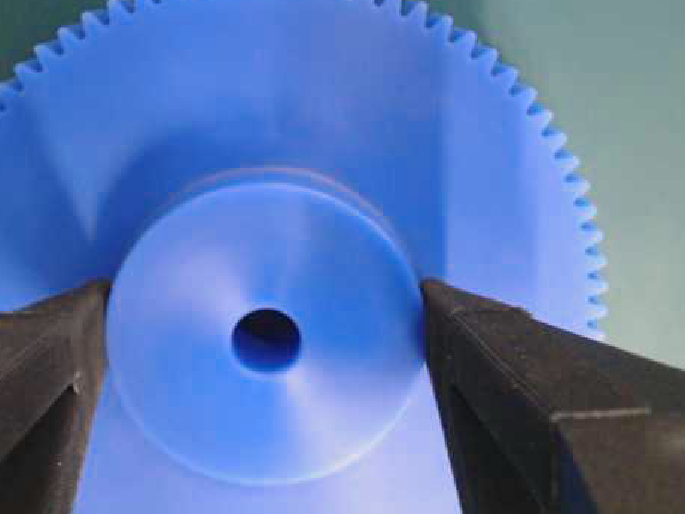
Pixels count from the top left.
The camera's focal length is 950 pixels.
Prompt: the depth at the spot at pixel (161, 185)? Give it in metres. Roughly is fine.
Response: That's 0.16 m.

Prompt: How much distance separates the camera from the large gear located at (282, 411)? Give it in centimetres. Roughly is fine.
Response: Approximately 16 cm.

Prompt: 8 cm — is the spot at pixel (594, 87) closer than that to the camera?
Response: Nope

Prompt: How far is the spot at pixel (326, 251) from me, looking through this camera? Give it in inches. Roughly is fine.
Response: It's 6 in away.

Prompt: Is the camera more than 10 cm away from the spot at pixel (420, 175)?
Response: Yep

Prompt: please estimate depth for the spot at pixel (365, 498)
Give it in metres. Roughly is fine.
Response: About 0.18 m.

